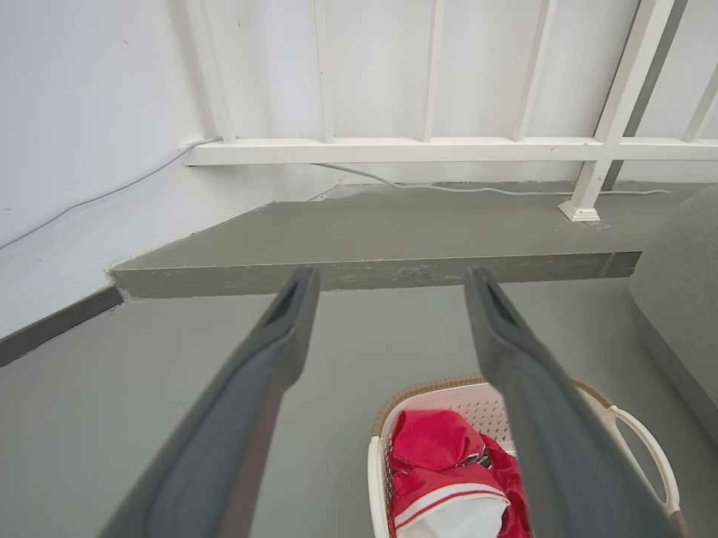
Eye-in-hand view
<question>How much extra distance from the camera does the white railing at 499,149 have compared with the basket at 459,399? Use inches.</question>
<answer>By about 10.7 inches.</answer>
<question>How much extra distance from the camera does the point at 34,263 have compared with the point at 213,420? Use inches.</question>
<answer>By about 21.4 inches.</answer>
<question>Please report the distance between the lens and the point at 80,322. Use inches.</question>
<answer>That's 27.8 inches.</answer>
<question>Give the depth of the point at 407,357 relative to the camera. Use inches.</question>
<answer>Its depth is about 25.1 inches.</answer>
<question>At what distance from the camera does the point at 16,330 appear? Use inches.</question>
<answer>It's roughly 25.1 inches from the lens.</answer>
